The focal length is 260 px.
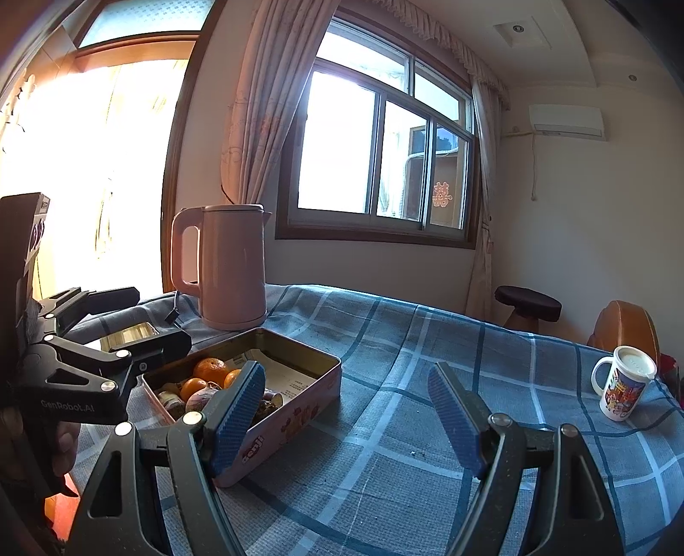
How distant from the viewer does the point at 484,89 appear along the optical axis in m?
1.568

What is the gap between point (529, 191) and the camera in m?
1.888

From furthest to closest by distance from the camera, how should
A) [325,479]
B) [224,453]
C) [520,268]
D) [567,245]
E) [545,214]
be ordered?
[520,268]
[545,214]
[567,245]
[325,479]
[224,453]

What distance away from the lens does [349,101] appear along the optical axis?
4.166 feet

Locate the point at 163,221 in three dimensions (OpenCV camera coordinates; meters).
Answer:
(-0.779, -0.315, 0.899)

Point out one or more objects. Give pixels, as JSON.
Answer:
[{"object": "mug", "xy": [622, 383]}]

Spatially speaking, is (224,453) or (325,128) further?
(325,128)

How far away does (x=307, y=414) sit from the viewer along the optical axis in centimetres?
25.4

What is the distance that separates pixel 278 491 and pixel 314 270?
1247 millimetres

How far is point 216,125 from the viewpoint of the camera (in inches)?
34.30

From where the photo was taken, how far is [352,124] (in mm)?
1337

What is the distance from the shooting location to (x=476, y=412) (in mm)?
79

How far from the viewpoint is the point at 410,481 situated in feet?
0.618

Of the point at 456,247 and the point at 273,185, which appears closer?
the point at 273,185

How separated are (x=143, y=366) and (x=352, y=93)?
1721mm

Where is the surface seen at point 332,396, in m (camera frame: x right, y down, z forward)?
(-0.015, 0.121, 0.297)

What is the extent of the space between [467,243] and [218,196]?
2005mm

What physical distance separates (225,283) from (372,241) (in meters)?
1.203
